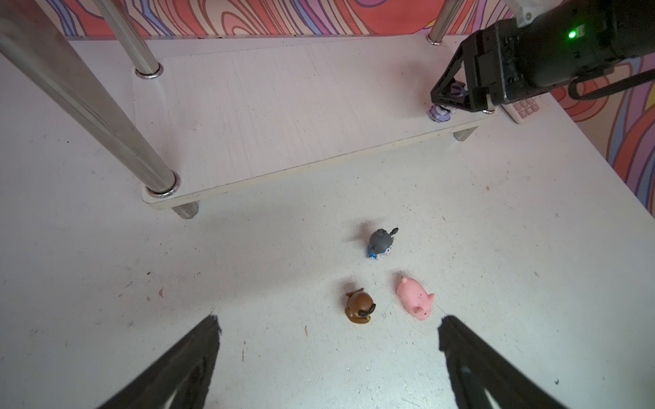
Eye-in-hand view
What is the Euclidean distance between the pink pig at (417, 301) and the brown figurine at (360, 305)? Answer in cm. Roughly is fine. Roughly 8 cm.
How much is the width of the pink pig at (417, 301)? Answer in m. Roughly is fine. Roughly 0.03 m.
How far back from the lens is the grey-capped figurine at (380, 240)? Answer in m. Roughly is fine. Roughly 0.27 m.
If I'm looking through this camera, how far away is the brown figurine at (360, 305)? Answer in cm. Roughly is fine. Roughly 24 cm.
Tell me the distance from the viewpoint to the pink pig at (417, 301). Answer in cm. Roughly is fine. Roughly 27 cm.
